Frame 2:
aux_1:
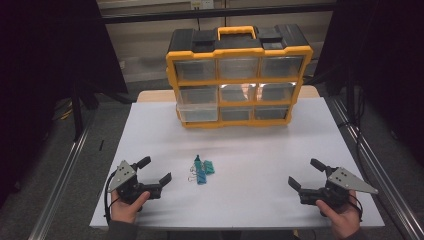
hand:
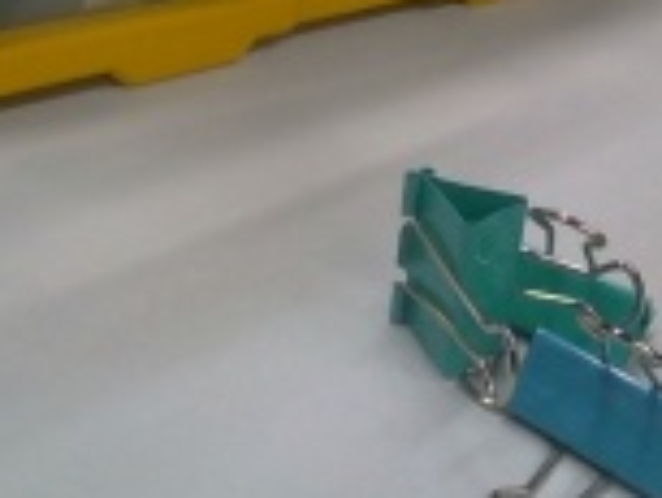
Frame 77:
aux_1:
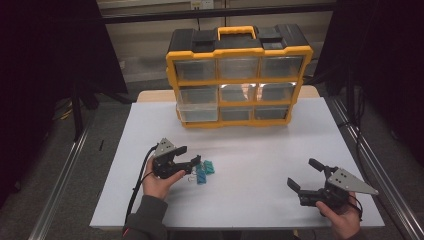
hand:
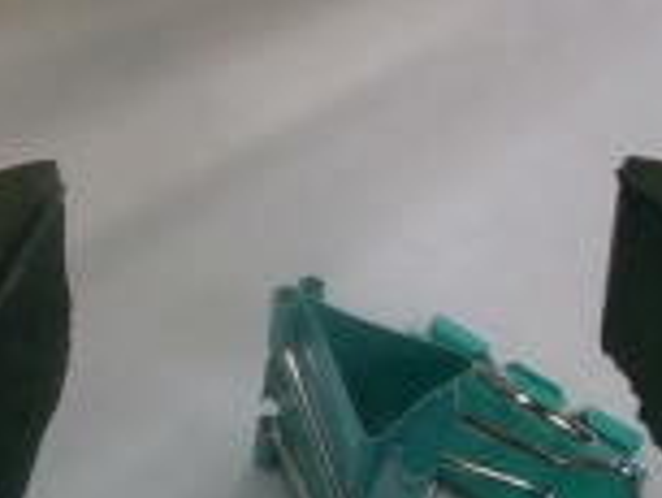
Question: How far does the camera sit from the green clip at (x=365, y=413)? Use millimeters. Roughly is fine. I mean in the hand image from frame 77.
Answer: approximately 135 millimeters

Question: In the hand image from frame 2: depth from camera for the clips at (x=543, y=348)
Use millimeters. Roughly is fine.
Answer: approximately 213 millimeters

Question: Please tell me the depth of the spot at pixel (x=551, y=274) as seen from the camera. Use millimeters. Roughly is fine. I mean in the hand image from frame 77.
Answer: approximately 206 millimeters

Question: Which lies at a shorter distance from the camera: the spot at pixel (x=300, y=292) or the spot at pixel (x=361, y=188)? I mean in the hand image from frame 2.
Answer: the spot at pixel (x=300, y=292)

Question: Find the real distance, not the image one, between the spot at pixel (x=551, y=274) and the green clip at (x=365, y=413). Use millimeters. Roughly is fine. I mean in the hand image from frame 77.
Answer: approximately 84 millimeters

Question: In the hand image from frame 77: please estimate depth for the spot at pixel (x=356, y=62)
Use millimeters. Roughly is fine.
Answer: approximately 240 millimeters

